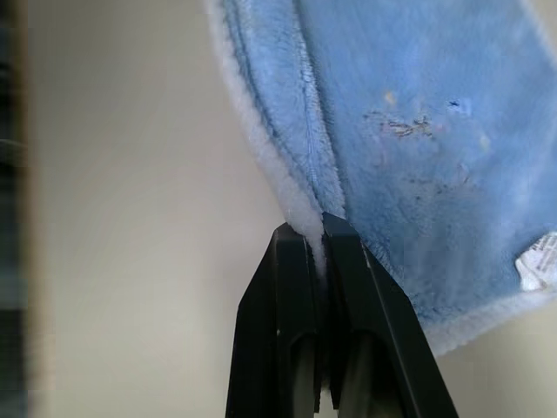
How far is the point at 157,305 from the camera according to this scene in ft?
0.379

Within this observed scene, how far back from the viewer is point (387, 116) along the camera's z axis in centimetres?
11.9

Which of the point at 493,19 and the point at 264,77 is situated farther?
the point at 493,19

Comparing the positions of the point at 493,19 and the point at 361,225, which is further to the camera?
the point at 493,19

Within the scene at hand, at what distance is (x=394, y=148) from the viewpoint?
0.378 ft

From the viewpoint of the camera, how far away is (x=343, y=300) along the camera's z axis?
63 millimetres

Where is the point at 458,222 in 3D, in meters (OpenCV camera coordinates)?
(0.060, 0.004, 0.112)

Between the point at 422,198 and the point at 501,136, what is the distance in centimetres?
4.9

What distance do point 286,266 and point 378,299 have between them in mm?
18

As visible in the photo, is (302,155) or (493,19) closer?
(302,155)

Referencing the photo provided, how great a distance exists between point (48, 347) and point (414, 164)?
0.436 ft

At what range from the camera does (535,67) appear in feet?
0.477

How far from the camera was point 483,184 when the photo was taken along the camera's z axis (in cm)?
12.1

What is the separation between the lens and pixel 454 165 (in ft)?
0.393

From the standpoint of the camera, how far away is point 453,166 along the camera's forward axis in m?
0.119

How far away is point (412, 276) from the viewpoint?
0.100m

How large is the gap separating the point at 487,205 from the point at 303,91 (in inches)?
2.94

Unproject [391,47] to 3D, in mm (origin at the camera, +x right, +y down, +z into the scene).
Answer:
(44, -61, 129)

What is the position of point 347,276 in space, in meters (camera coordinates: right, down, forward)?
(0.014, 0.013, 0.066)

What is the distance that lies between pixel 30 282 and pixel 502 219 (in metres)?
0.162

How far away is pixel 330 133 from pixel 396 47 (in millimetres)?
51
